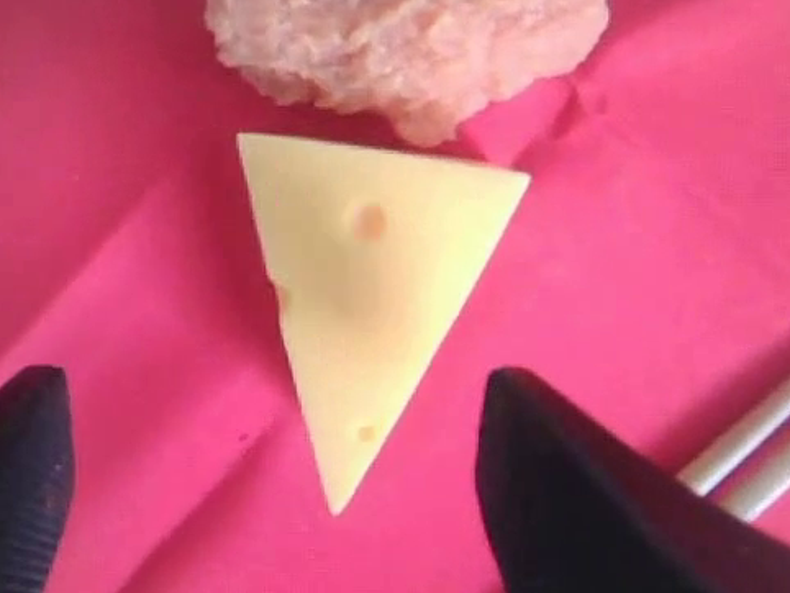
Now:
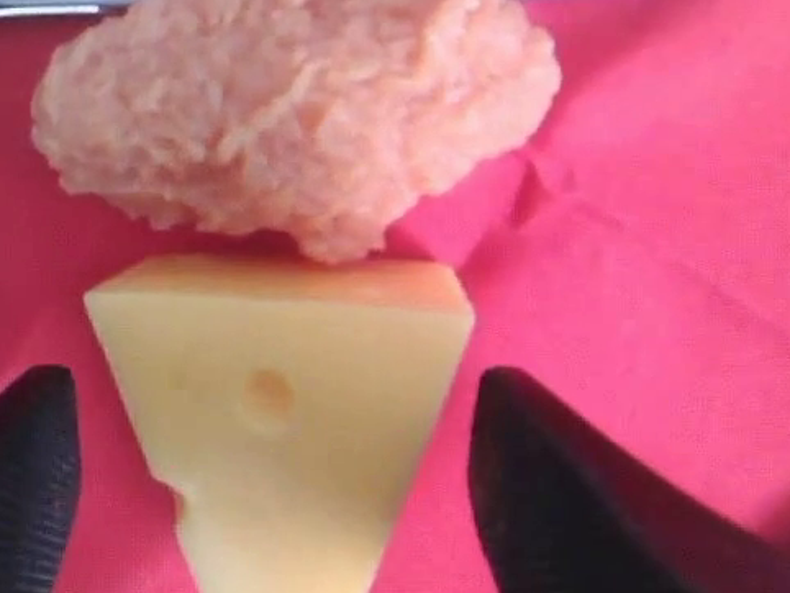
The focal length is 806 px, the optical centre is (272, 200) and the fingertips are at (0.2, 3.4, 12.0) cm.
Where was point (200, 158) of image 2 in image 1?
[336, 44]
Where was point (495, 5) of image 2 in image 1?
out of view
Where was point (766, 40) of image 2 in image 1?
[764, 15]
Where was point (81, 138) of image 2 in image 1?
[246, 20]
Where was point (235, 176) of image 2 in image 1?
[359, 61]
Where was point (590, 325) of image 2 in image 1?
[605, 220]
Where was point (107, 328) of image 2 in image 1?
[254, 157]
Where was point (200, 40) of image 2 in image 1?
out of view
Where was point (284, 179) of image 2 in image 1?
[396, 67]
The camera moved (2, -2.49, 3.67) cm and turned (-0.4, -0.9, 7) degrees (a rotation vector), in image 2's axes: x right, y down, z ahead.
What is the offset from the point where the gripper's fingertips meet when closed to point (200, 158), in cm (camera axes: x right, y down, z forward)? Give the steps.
Match in image 1: (336, 44)
Lens distortion: small
Without the rotation = (336, 44) rotated by (0.4, 0.9, -7) degrees = (329, 31)
Parallax in x = 329 - 200 = 129 px
Pixels from centre = 329 - 272 = 57 px
Depth = (focal length · move right - pixels from centre · move ahead) / parallax = (806 · 2 - 57 · 3.67) / 129 = (1612 - 209.19) / 129 = 1402.81 / 129 = 10.9 cm
Right of the camera = (x - centre x) · depth / focal length = (200 - 272) · 10.9 / 806 = -1.0 cm
Down from the camera = (y - centre y) · depth / focal length = (158 - 200) · 10.9 / 806 = -0.6 cm
Offset = (right, down, depth) - fingertips = (-1.0, -0.6, 10.9) - (0.2, 3.4, 12.0) = (-1.2, -4.0, -1.1) cm
Between the fingers? no
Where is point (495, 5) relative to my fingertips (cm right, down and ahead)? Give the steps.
Match in image 1: out of view, so can't triangulate
Depth by eye ≈ 10.8 cm
Right of the camera = (x - centre x) · depth / focal length = (495 - 272) · 10.8 / 806 = 3.0 cm
Down from the camera = (y - centre y) · depth / focal length = (5 - 200) · 10.8 / 806 = -2.6 cm
Offset = (right, down, depth) - fingertips = (3.0, -2.6, 10.8) - (0.2, 3.4, 12.0) = (2.8, -6.0, -1.2) cm
Between the fingers? no
